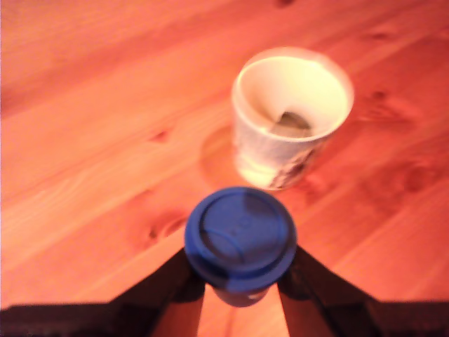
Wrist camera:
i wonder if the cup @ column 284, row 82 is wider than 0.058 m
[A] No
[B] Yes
B
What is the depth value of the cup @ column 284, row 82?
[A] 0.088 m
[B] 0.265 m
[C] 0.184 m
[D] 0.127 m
B
